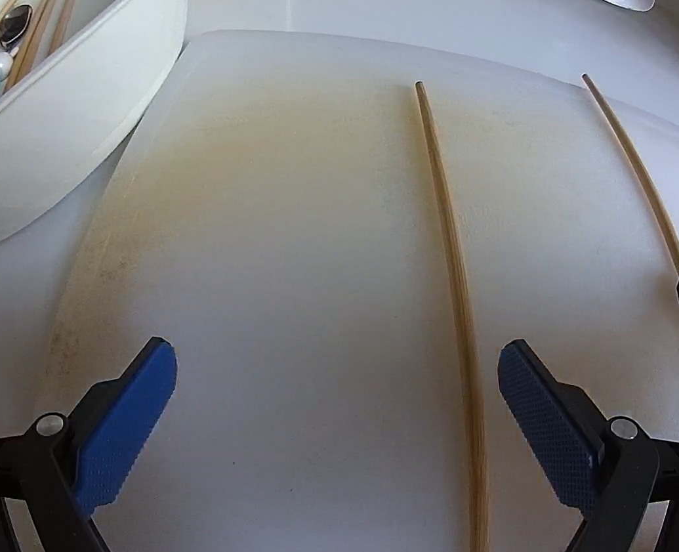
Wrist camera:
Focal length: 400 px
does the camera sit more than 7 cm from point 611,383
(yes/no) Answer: yes
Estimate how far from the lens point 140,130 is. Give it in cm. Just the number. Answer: 16.6
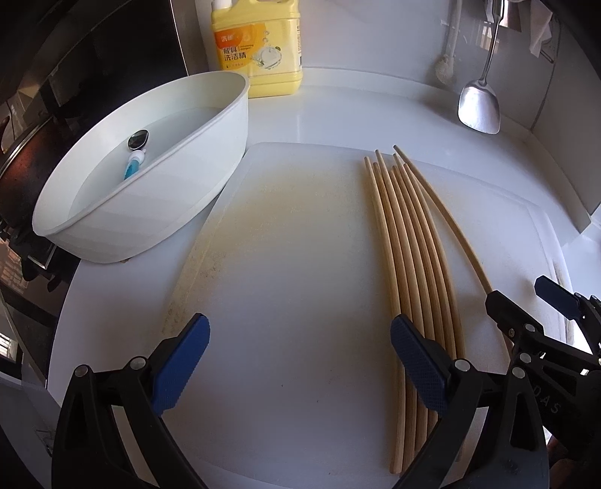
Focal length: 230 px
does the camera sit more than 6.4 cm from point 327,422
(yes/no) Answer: yes
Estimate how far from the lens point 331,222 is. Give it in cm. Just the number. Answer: 16.1
